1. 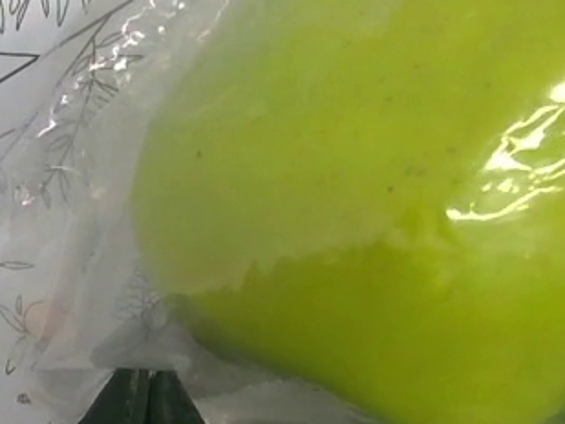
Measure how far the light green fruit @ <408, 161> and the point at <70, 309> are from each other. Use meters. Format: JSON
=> {"answer_m": 0.088}
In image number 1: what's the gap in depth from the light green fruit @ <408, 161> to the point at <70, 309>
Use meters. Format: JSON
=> {"answer_m": 0.057}
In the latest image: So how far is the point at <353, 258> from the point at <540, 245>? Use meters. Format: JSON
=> {"answer_m": 0.023}
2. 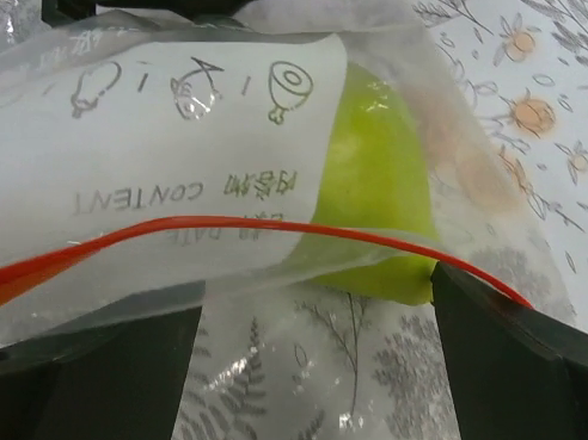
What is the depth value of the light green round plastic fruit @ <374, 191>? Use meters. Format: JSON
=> {"answer_m": 0.128}
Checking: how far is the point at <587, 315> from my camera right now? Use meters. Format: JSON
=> {"answer_m": 0.188}
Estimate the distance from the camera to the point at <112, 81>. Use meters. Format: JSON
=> {"answer_m": 0.100}
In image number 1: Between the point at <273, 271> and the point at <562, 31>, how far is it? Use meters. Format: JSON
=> {"answer_m": 0.047}
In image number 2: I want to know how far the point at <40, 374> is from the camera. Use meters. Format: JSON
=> {"answer_m": 0.068}
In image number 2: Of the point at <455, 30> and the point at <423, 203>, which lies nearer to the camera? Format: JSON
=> {"answer": "point at <423, 203>"}
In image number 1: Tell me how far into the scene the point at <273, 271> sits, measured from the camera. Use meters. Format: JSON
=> {"answer_m": 0.098}
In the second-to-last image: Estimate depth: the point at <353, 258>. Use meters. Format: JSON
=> {"answer_m": 0.095}
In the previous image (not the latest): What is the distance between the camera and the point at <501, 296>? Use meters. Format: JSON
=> {"answer_m": 0.096}
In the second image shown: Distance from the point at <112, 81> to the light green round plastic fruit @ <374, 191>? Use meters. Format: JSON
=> {"answer_m": 0.070}
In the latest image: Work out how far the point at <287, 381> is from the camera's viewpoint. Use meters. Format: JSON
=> {"answer_m": 0.179}
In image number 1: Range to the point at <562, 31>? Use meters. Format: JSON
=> {"answer_m": 0.100}
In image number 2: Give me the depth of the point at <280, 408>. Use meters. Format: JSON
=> {"answer_m": 0.177}
